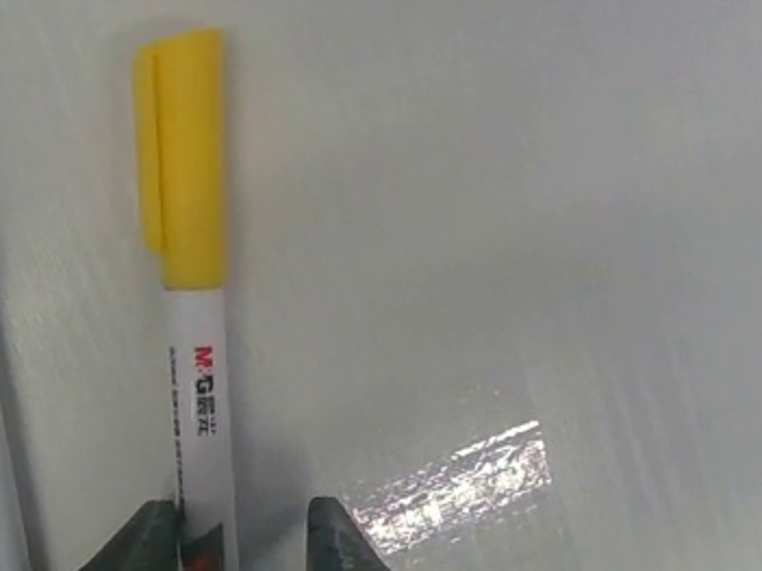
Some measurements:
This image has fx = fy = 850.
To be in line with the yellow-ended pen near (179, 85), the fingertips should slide 0.9 centimeters left.
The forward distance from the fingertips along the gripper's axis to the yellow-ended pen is 3.9 centimeters.
